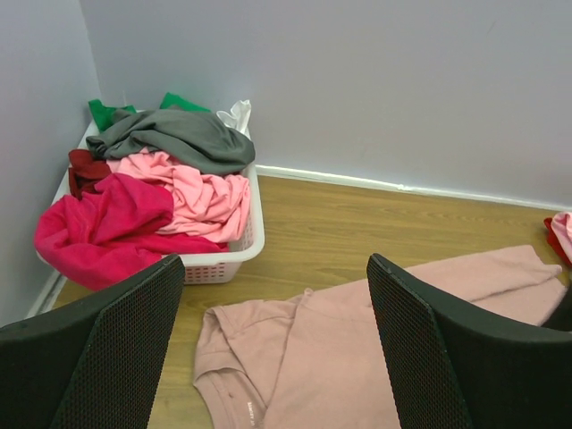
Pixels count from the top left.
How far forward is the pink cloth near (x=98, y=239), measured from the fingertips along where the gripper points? About 15.3 cm.
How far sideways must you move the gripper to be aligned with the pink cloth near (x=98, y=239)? Left 20.8 cm.
